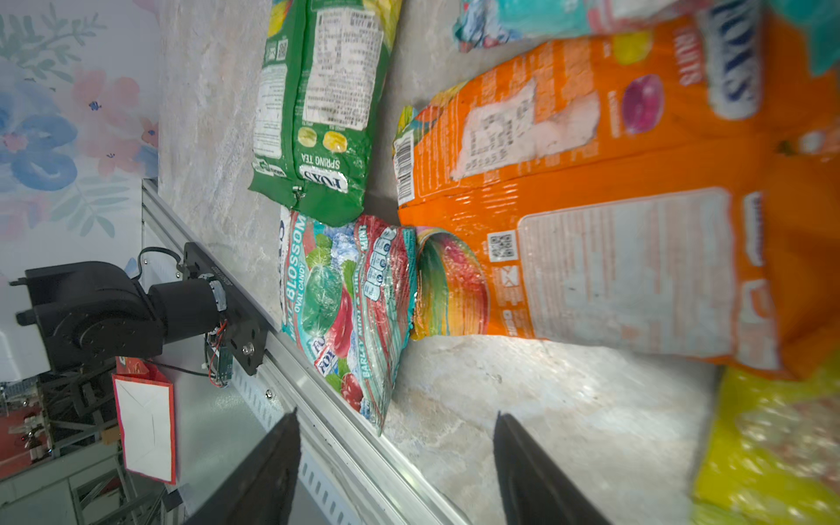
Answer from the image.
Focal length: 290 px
### Find x, y, z, in m, such that the orange pouch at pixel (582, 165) is at the fingertip point plus (x, y, z) along the camera axes x right, y down, z forward.
0.068, -0.084, 0.013

